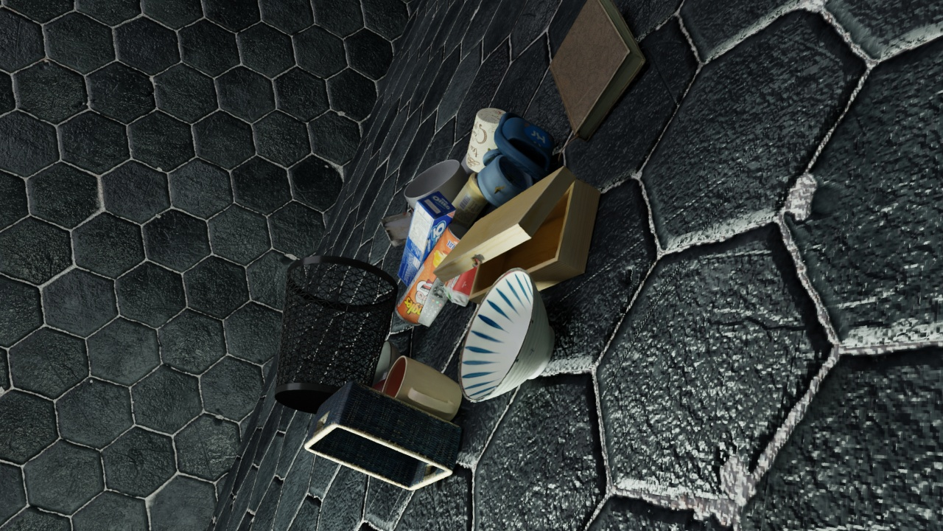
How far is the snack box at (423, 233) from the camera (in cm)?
129.6
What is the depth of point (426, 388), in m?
0.97
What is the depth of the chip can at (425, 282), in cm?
127.6
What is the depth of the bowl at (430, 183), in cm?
137.1
